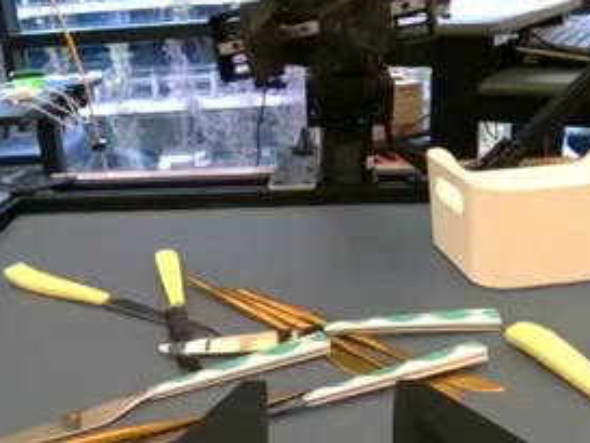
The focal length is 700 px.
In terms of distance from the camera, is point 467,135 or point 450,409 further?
point 467,135

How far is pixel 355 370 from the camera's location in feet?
1.401

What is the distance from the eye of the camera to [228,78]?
1.975ft

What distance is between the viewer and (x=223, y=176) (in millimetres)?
817

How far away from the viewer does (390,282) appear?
1.808 feet

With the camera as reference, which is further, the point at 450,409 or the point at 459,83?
the point at 459,83

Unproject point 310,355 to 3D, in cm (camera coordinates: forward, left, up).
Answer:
(44.2, -0.9, -8.6)

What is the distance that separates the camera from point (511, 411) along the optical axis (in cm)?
38.1

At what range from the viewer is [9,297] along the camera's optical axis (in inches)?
21.72

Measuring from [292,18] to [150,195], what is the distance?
0.285m

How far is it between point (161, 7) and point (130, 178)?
2706 millimetres

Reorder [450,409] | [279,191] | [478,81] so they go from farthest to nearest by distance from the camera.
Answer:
1. [478,81]
2. [279,191]
3. [450,409]

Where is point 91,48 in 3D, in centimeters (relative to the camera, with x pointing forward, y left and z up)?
(336.1, 96.8, 81.6)

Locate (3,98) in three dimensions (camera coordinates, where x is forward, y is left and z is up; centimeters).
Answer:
(206.8, 86.5, 36.3)

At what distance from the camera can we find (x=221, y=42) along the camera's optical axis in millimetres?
595

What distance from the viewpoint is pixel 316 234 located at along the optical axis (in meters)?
0.660

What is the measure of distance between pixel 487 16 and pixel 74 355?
0.894 m

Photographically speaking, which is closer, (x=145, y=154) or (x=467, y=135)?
(x=467, y=135)

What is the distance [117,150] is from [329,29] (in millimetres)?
3143

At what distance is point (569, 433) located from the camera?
36.0 centimetres

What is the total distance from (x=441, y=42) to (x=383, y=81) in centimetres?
41.5

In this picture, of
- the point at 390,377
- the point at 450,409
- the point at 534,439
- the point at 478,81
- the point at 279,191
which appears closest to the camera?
the point at 450,409

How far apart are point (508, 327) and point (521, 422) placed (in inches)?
4.37
